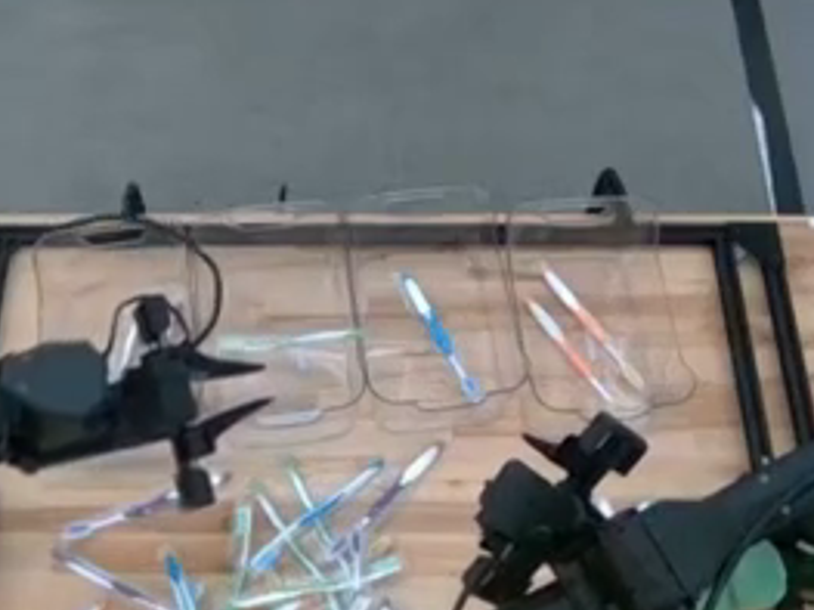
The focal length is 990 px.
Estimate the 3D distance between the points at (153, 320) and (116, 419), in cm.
8.7
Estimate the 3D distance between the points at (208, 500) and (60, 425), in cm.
14.3
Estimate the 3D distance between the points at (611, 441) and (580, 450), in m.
0.03
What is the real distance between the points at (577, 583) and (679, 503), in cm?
9.1
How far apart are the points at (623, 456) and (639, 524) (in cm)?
14.2
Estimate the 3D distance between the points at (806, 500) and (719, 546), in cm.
6.1
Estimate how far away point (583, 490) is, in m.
0.79
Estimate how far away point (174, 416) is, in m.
0.75
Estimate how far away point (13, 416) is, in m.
0.75
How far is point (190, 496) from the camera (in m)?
0.81
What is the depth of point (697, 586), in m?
0.62
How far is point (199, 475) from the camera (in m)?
0.81
